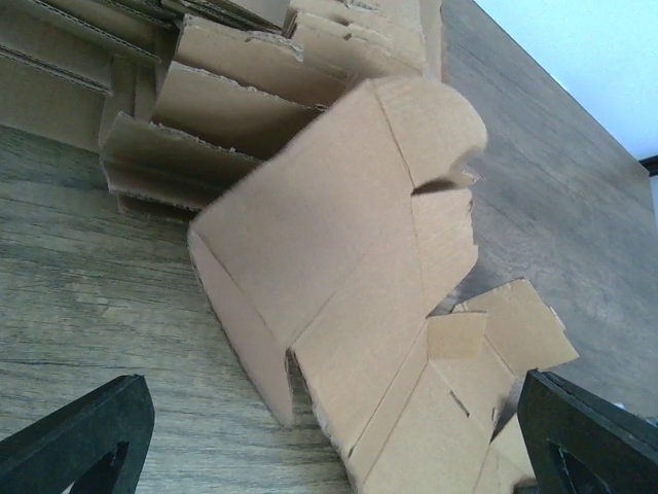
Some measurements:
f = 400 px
**Question:** the point at (306, 430) vs the point at (15, 167), which is further away
**Answer:** The point at (306, 430)

**Question:** When you look at this photo, can you tell me which of the two, the point at (546, 235) or the point at (387, 89), is positioned farther away from the camera that took it?
**Answer:** The point at (546, 235)

**Question:** Between the point at (32, 276) and the point at (613, 473), what's closest to the camera?
**Answer:** The point at (613, 473)

**Question:** The point at (422, 183) is less than 50 centimeters from camera, true? Return a boolean.
**Answer:** True

**Question:** Measure how far the point at (15, 167) and the point at (422, 183) are from each other. Answer in centimetres.
**Answer:** Approx. 19.1 centimeters

**Question:** How far apart are the point at (546, 235) and the point at (613, 473) in real space, point to point (centimetres)?
**Answer:** Approx. 46.0 centimeters

